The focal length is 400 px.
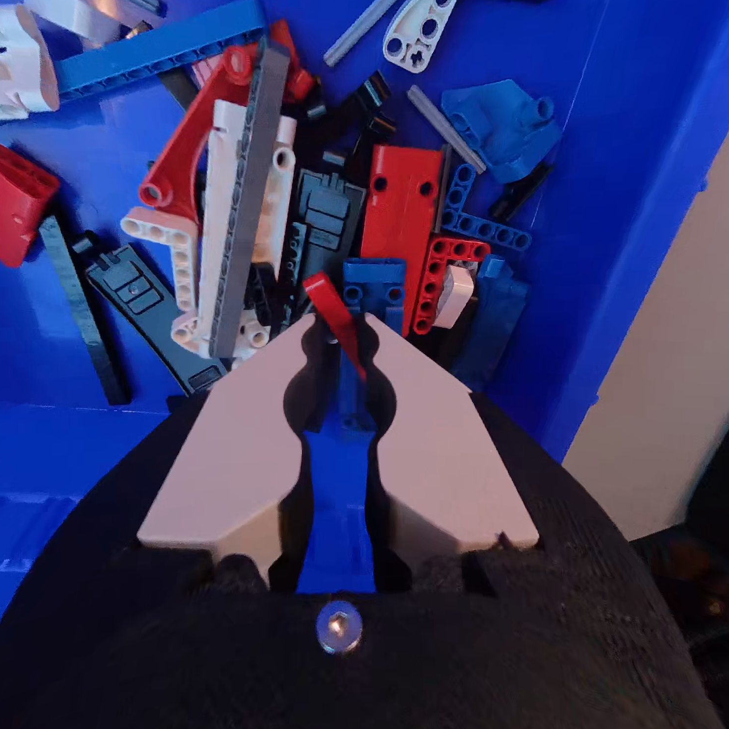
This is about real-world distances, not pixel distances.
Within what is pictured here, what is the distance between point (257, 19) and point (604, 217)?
0.12 metres

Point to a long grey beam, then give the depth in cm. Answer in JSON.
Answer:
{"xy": [252, 209], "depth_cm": 12.4}

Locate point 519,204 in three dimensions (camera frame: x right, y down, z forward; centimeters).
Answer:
(5.6, -5.9, 14.7)

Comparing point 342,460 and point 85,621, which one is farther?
point 342,460

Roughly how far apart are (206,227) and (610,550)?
136 millimetres

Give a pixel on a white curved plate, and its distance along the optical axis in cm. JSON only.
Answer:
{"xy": [424, 26], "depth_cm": 12.5}

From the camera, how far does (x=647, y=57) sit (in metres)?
0.12

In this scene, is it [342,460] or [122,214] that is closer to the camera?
[122,214]

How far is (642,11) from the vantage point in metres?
0.12

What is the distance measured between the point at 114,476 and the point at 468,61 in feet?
0.53

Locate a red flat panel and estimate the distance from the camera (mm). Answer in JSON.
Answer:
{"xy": [401, 209], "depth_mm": 140}

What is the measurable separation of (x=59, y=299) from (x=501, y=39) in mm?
192

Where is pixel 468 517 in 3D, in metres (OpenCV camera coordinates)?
(0.017, 0.026, 0.069)

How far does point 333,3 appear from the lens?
4.82 inches

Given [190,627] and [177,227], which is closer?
[190,627]

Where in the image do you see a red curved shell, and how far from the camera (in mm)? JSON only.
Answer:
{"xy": [6, 198], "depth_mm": 125}

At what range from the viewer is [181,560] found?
6.0 centimetres

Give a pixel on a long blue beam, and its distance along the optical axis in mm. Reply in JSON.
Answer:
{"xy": [160, 50], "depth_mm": 112}

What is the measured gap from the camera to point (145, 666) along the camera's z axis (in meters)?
0.05

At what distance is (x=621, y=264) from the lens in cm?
12.8

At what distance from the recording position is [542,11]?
13.1 centimetres

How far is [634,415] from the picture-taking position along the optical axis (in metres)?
0.23
